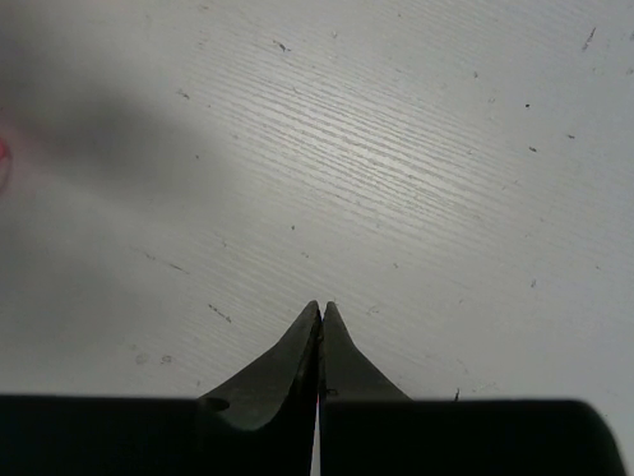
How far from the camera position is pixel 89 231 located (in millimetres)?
292

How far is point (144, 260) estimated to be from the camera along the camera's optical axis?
28.8cm

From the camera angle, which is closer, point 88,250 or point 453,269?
point 453,269

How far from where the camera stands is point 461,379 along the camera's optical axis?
0.267 metres

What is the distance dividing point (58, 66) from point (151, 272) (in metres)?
0.132

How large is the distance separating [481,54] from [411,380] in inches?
7.26

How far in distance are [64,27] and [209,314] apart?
18.7cm

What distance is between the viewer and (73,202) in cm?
29.4

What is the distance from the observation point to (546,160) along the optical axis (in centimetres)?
26.8

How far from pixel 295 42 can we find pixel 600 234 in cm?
19.9

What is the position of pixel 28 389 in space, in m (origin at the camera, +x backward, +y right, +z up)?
(-0.292, -0.166, -0.088)

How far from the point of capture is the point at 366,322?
27.4 centimetres

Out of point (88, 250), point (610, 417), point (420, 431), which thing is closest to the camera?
point (420, 431)

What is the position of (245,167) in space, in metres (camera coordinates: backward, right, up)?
(-0.285, -0.040, 0.039)

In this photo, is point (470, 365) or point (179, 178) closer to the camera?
point (470, 365)

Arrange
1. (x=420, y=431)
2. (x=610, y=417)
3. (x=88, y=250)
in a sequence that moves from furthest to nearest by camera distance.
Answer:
(x=88, y=250) → (x=610, y=417) → (x=420, y=431)

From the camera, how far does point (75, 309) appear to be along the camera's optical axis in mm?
291

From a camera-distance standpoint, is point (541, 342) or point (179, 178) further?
point (179, 178)

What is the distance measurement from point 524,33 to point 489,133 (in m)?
0.059

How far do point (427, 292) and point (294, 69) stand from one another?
0.477ft

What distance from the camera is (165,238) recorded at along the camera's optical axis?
288 millimetres

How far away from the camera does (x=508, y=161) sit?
0.887 ft

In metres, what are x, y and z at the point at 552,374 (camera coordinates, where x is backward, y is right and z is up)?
(-0.262, 0.128, -0.074)
